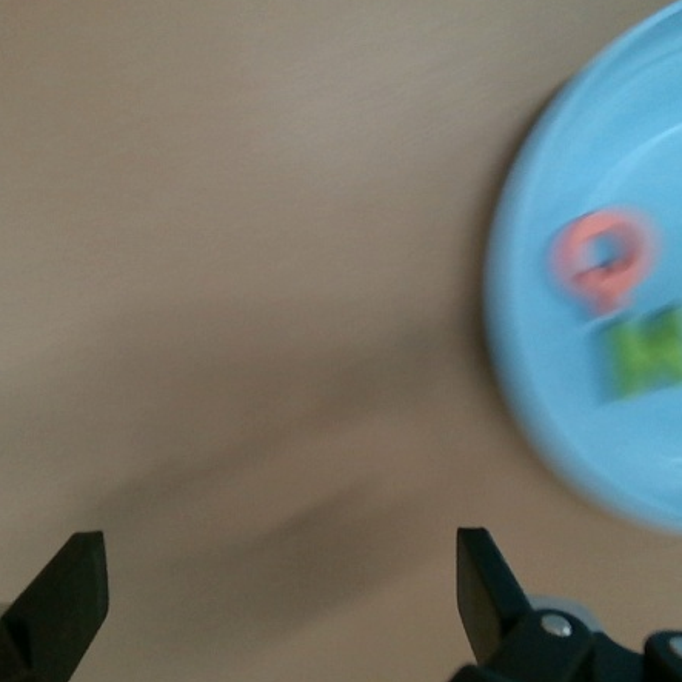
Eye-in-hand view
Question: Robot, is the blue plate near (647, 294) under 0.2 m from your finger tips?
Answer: Yes.

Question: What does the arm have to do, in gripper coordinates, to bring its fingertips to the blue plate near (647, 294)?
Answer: Right by 0.135 m; up by 0.063 m; forward by 0.068 m.

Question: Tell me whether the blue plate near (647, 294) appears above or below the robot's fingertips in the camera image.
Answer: Above.

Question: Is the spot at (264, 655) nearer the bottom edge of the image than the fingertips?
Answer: Yes.

